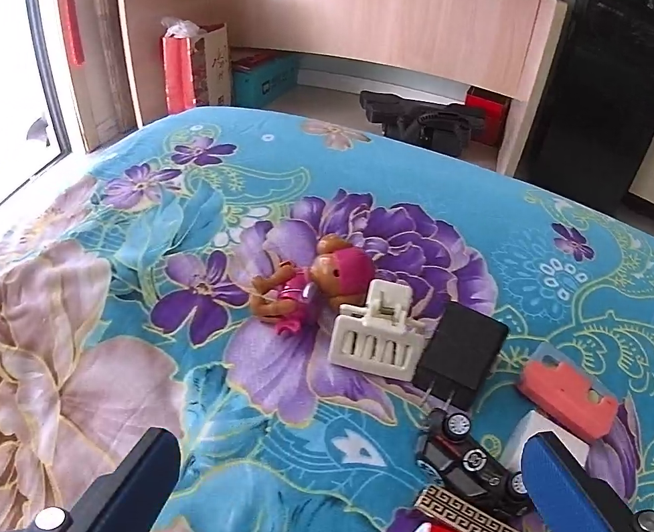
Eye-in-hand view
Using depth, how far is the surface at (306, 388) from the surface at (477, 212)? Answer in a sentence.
Between the surface at (306, 388) and the surface at (477, 212), the distance is 22.2 centimetres.
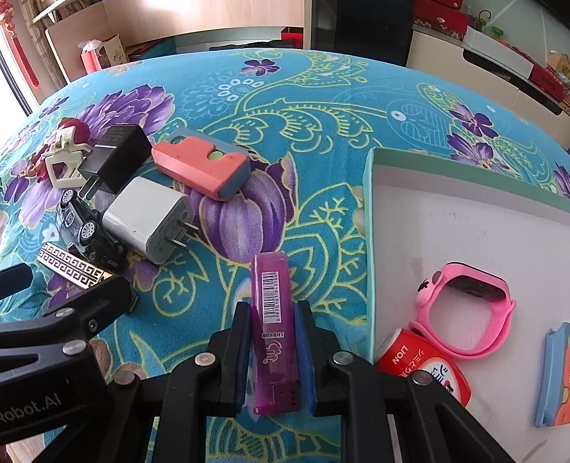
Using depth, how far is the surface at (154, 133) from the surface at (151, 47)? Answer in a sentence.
Between the surface at (154, 133) and the surface at (151, 47), the distance is 145.9 centimetres.
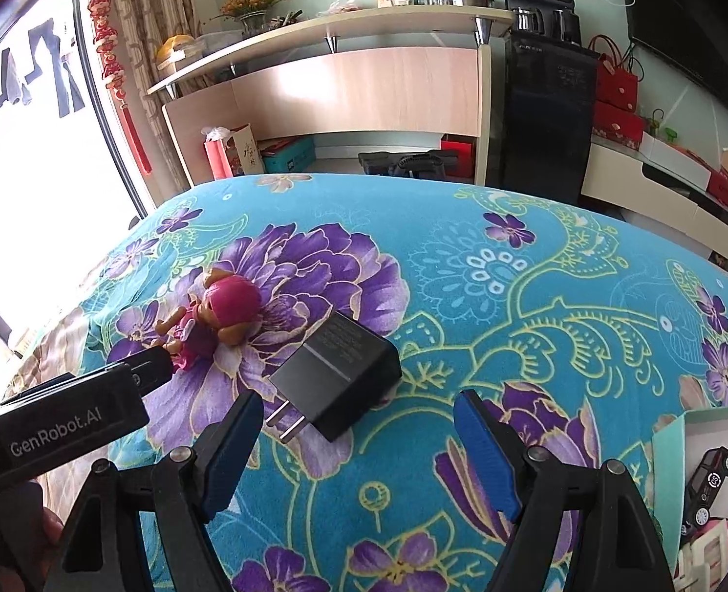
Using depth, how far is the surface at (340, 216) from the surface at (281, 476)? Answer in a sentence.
Between the surface at (340, 216) and the surface at (281, 476), the distance is 21.5 centimetres.
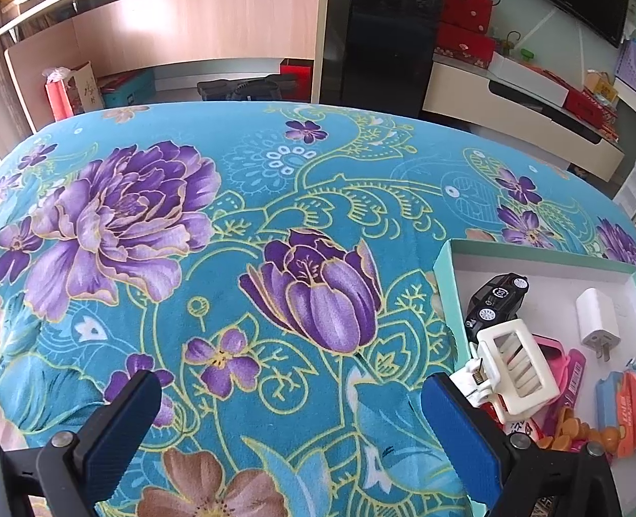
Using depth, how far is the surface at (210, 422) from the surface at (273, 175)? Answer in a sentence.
Between the surface at (210, 422) and the surface at (273, 175), the distance is 20.0 centimetres.
